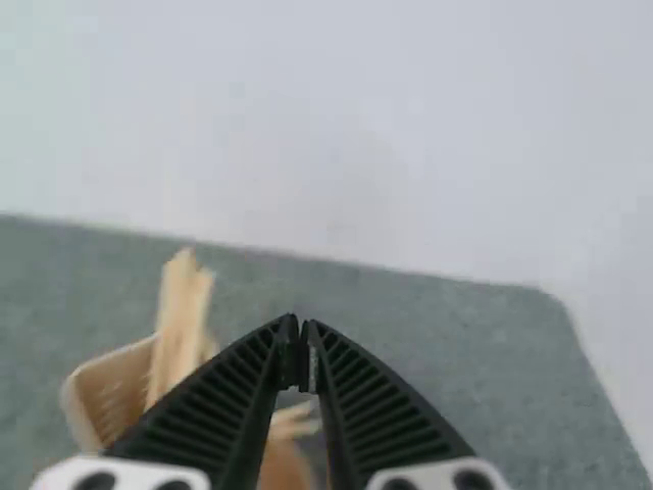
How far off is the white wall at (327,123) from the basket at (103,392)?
About 309 mm, straight-line.
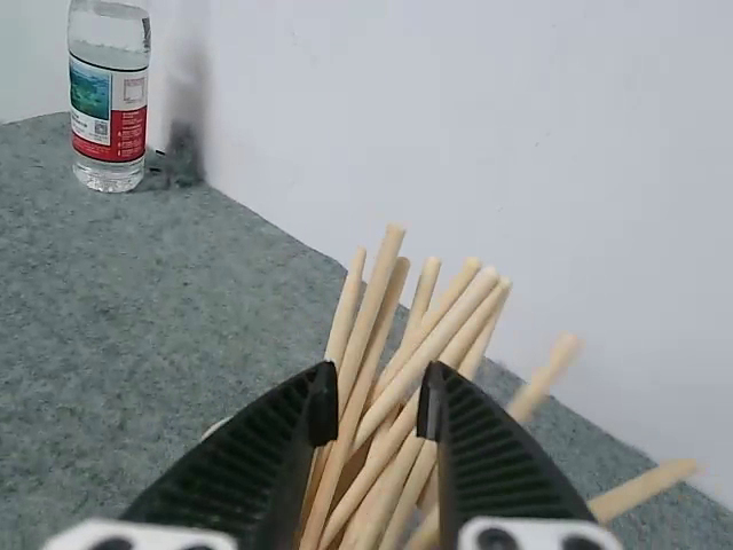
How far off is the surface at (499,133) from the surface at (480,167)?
About 30 mm, straight-line.
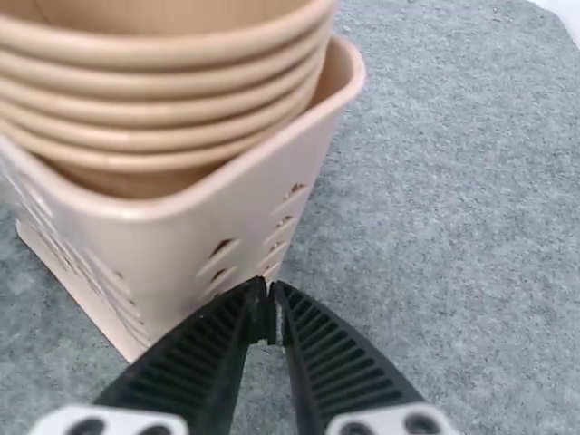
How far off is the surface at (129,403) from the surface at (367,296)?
About 182 mm, straight-line.
